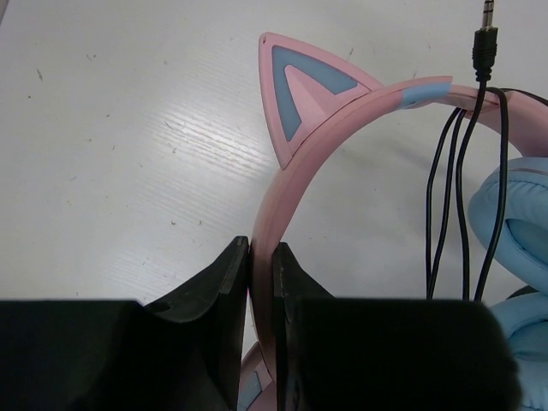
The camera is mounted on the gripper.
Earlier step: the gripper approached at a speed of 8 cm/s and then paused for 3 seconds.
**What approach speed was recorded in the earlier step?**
The recorded approach speed was 8 cm/s.

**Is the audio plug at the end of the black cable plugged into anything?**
No, its metal tip is bare and not plugged into anything.

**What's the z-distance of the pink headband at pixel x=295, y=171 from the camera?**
The pink headband at pixel x=295, y=171 sits about 127 mm away.

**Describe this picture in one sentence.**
A black gripper is at the curved band of pink cat-ear headphones with light blue padding and a black cable, on a pale surface with small dark specks.

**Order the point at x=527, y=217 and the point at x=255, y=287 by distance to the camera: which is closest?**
It looks like the point at x=255, y=287 is nearer.

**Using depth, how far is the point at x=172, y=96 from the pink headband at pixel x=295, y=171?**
Best guess: 229 mm.

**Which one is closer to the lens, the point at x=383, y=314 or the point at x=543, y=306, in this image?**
The point at x=383, y=314 is in front.

